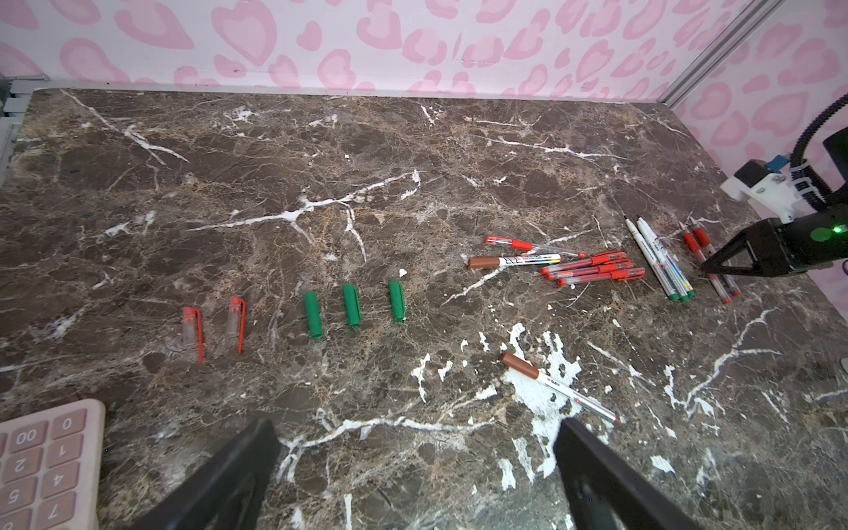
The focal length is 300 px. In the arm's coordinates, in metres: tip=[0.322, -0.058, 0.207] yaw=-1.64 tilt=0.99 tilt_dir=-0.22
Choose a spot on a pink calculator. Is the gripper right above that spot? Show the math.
Pink calculator: pixel (69, 459)
Spot straight below the gripper: (359, 440)
Gap right in the image ≈ -0.200 m
Gap up in the image ≈ -0.010 m
Image right, in the arm's axes = (cos(yaw), sin(yaw)) = (cos(-1.64), sin(-1.64)) = (-0.069, -0.998)
Image up, in the arm's axes = (-sin(yaw), cos(yaw)) = (0.998, -0.069)
Move = gap right × image right + gap up × image up = -0.200 × (-0.069, -0.998) + (-0.010) × (0.998, -0.069) = (0.004, 0.200) m
Goal = tip + move = (0.322, -0.058) + (0.004, 0.200) = (0.326, 0.142) m
Length of the move = √(0.004² + 0.200²) = 0.200 m
Lined up (within 0.02 m)? 0.200 ≥ 0.02, so no
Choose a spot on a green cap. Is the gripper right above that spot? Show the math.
Green cap: pixel (351, 297)
Spot straight below the gripper: (359, 440)
Gap right in the image ≈ -0.019 m
Gap up in the image ≈ 0.122 m
Image right, in the arm's axes = (cos(yaw), sin(yaw)) = (cos(-1.64), sin(-1.64)) = (-0.069, -0.998)
Image up, in the arm's axes = (-sin(yaw), cos(yaw)) = (0.998, -0.069)
Move = gap right × image right + gap up × image up = -0.019 × (-0.069, -0.998) + 0.122 × (0.998, -0.069) = (0.123, 0.011) m
Goal = tip + move = (0.322, -0.058) + (0.123, 0.011) = (0.445, -0.047) m
Length of the move = √(0.123² + 0.011²) = 0.123 m
Lined up (within 0.02 m)? 0.123 ≥ 0.02, so no
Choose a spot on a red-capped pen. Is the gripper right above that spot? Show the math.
Red-capped pen: pixel (522, 245)
Spot straight below the gripper: (359, 440)
Gap right in the image ≈ 0.197 m
Gap up in the image ≈ 0.211 m
Image right, in the arm's axes = (cos(yaw), sin(yaw)) = (cos(-1.64), sin(-1.64)) = (-0.069, -0.998)
Image up, in the arm's axes = (-sin(yaw), cos(yaw)) = (0.998, -0.069)
Move = gap right × image right + gap up × image up = 0.197 × (-0.069, -0.998) + 0.211 × (0.998, -0.069) = (0.197, -0.211) m
Goal = tip + move = (0.322, -0.058) + (0.197, -0.211) = (0.519, -0.269) m
Length of the move = √(0.197² + (-0.211)²) = 0.289 m
Lined up (within 0.02 m)? 0.289 ≥ 0.02, so no
